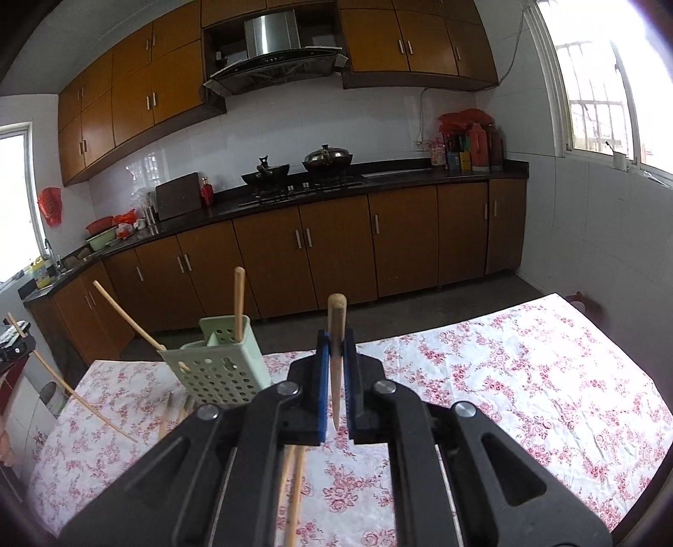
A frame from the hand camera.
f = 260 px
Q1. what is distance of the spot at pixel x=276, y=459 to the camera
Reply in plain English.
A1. The camera sees the spot at pixel x=276, y=459 at a depth of 5.2 centimetres.

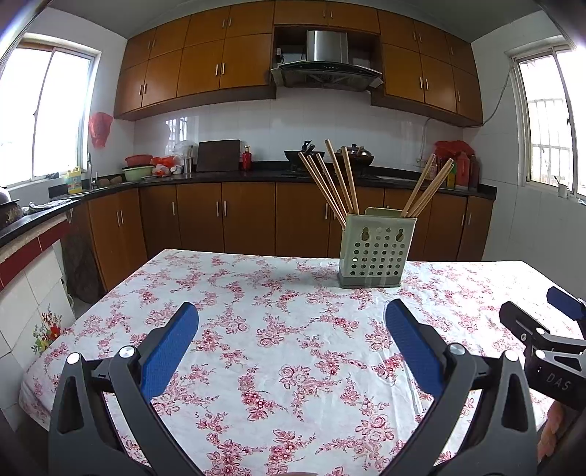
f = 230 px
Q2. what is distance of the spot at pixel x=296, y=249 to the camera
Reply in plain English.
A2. The camera sees the spot at pixel x=296, y=249 at a depth of 160.3 centimetres.

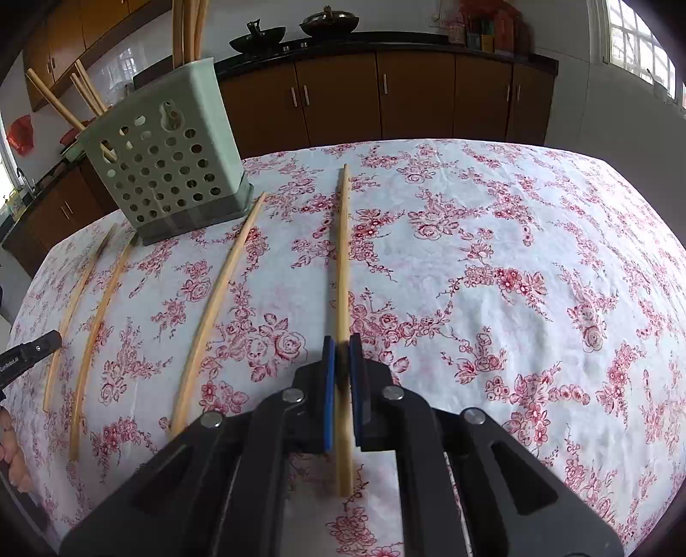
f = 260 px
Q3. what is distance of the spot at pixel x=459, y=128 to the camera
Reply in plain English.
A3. The camera sees the spot at pixel x=459, y=128 at a depth of 117.7 centimetres.

